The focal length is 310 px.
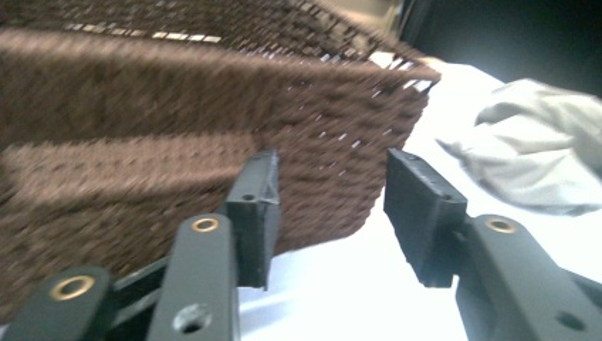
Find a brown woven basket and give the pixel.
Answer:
(215, 120)

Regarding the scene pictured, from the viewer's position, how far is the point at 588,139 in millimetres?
287

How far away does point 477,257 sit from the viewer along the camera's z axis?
64 mm

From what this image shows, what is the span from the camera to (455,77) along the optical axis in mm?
631

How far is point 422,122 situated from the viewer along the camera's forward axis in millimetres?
417

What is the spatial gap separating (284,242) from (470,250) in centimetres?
12.9

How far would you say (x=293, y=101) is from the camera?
0.12 meters

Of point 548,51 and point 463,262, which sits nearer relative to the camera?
point 463,262

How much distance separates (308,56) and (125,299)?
0.745 feet

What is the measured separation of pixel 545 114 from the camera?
0.988 feet

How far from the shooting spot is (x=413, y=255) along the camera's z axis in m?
0.09

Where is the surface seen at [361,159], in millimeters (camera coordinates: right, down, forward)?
(32, -6, 166)

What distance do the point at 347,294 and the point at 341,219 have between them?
45 mm

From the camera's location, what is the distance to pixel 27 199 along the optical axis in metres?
0.10

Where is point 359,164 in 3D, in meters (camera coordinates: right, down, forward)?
(0.032, -0.004, 0.167)

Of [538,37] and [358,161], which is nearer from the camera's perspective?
[358,161]

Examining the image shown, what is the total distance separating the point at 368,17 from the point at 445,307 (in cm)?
197.7

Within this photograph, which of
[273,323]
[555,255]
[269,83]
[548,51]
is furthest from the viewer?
[548,51]
